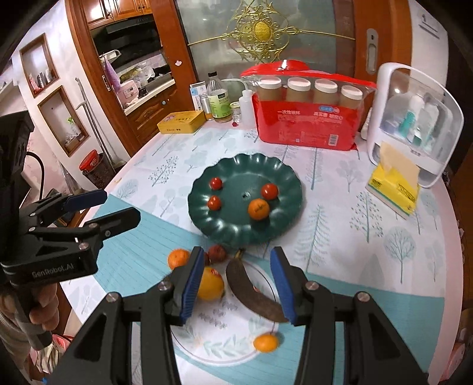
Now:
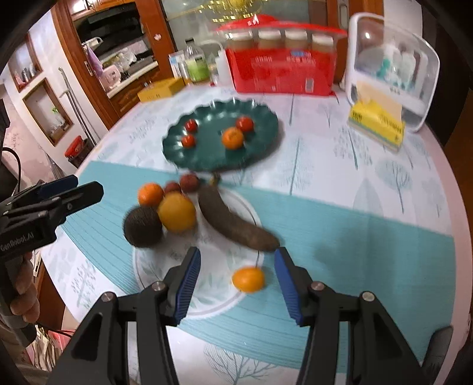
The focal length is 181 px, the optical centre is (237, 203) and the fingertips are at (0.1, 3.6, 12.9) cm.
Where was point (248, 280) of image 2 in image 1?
[265, 344]
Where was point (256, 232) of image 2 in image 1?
[275, 309]
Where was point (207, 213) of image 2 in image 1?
[233, 287]
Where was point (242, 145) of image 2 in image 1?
[267, 217]
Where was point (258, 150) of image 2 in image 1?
[281, 224]
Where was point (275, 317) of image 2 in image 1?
[284, 368]
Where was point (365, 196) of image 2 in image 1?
[371, 272]
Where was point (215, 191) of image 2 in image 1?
[242, 268]
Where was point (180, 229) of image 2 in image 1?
[210, 299]
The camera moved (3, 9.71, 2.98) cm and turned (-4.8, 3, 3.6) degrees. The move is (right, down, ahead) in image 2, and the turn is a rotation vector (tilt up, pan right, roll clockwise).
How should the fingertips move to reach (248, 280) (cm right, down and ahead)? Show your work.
Match in image 1: (265, 344)
Lens distortion: too large to triangulate
Estimated depth ≈ 18.2 cm
Right of the camera ≈ 1.2 cm
Down from the camera ≈ 8.2 cm
From the fingertips = (right, down, depth) − fingertips = (1.2, 8.2, 18.2) − (0.1, 3.6, 12.9) = (1.1, 4.6, 5.3) cm
Would the fingertips close on that exact spot? no
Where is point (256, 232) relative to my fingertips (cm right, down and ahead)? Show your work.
Match in image 1: (275, 309)
Lens distortion: too large to triangulate
Estimated depth ≈ 21.1 cm
Right of the camera = (x − centre x) × depth / focal length = (256 − 237) × 21.1 / 181 = 2.2 cm
Down from the camera = (y − centre y) × depth / focal length = (232 − 203) × 21.1 / 181 = 3.4 cm
From the fingertips = (right, down, depth) − fingertips = (2.2, 3.4, 21.1) − (0.1, 3.6, 12.9) = (2.1, -0.2, 8.2) cm
Would the fingertips close on that exact spot? no
